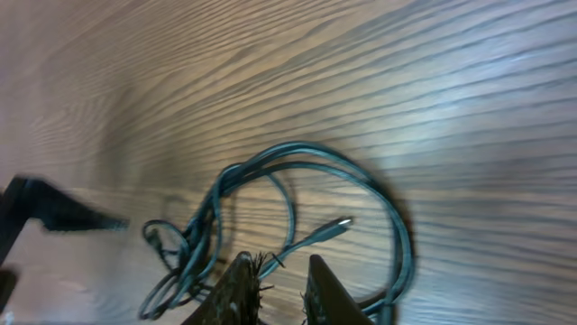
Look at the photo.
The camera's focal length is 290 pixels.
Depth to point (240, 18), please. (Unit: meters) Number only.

0.244

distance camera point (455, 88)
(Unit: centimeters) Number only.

16.5

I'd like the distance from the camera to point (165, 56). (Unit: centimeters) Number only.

30.2

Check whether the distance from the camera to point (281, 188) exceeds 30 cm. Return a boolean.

False

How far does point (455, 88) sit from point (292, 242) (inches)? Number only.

6.3

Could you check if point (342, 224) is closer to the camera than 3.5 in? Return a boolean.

False

